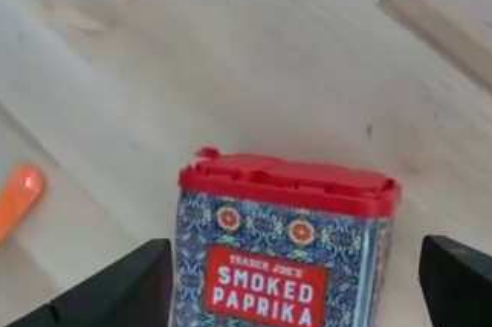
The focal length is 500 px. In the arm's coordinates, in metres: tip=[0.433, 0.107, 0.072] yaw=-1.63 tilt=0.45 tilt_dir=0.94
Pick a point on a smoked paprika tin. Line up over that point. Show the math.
Smoked paprika tin: at (277, 304)
Where the gripper would land: (339, 235)
Gap right in the picture ≈ -0.019 m
Gap up in the picture ≈ -0.022 m
Picture right, in the arm's axes = (cos(yaw), sin(yaw)) = (cos(-1.63), sin(-1.63)) = (-0.059, -0.998)
Picture up, in the arm's axes = (-sin(yaw), cos(yaw)) = (0.998, -0.059)
Move = gap right * picture right + gap up * picture up = -0.019 * (-0.059, -0.998) + (-0.022) * (0.998, -0.059) = (-0.021, 0.020) m
New position = tip + move = (0.433, 0.107) + (-0.021, 0.020) = (0.412, 0.127) m
Distance to move = sqrt((-0.021)^2 + 0.020^2) = 0.029 m
Lined up to begin with (within 0.02 m)? 0.029 >= 0.02, so no
